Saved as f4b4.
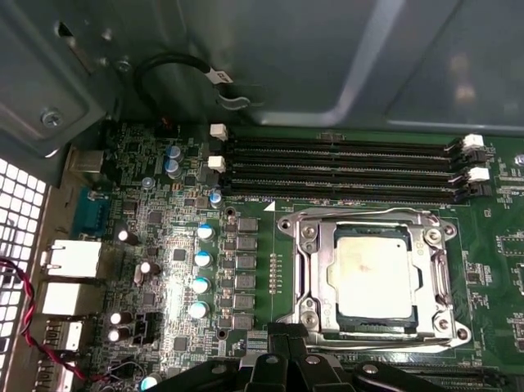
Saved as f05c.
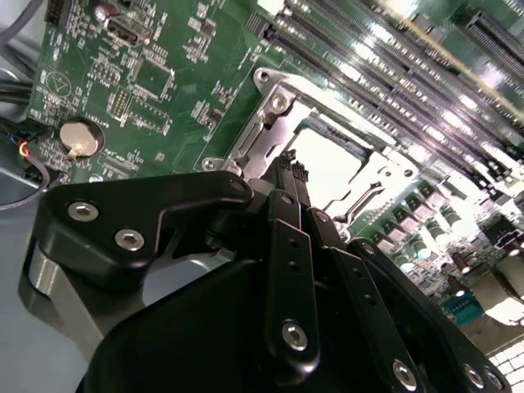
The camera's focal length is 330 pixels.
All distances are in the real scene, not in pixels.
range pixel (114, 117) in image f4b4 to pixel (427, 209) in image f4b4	7 inches
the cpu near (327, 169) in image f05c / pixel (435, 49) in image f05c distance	3 inches
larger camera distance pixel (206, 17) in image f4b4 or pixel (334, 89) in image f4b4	pixel (334, 89) in image f4b4
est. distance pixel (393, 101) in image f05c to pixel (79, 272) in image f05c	6 inches
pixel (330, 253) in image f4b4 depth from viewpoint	7 inches
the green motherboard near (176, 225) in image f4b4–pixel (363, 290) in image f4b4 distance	4 inches
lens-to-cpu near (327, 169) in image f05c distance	7 inches
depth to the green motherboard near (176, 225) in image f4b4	7 inches
